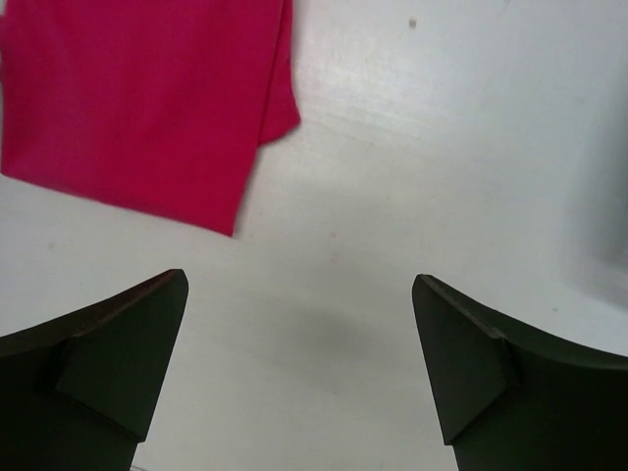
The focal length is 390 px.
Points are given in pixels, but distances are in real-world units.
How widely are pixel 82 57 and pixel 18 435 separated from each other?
1.105ft

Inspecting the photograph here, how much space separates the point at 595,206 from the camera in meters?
0.32

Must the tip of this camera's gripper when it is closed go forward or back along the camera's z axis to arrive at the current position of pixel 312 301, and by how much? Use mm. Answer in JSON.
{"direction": "forward", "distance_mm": 196}

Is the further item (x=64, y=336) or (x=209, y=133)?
(x=209, y=133)

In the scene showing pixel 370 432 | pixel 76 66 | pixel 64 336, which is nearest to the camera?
pixel 64 336

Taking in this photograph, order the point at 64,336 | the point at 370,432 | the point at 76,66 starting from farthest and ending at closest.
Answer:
the point at 370,432
the point at 76,66
the point at 64,336

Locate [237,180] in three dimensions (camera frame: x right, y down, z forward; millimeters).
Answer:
(-65, -52, 326)

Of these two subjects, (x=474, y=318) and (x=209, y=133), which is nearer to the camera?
(x=474, y=318)

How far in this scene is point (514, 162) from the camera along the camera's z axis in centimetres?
32.1

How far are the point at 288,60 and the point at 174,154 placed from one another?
124 mm

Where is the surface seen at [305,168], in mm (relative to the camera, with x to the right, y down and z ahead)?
(-7, -62, 326)

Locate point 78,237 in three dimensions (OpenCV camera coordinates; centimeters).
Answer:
(-22.0, -0.3, 35.4)

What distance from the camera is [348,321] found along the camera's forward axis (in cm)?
34.6

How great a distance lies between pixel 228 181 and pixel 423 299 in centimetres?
23.1

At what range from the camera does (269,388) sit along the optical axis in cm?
36.4

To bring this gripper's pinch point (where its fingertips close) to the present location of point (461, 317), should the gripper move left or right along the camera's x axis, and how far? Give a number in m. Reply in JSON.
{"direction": "right", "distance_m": 0.046}

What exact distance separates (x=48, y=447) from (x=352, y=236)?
27.4 centimetres

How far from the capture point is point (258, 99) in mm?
309

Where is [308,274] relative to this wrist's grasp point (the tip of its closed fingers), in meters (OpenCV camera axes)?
(0.001, 0.013, 0.192)

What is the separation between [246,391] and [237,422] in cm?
3.6

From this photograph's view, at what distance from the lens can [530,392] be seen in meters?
0.07

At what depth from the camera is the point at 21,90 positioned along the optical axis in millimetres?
320

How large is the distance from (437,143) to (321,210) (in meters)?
0.11

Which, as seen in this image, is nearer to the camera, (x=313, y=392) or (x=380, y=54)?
(x=380, y=54)

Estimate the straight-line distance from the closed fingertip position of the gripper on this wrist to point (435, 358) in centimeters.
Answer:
5.6

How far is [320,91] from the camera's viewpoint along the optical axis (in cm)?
32.3

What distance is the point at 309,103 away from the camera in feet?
1.05
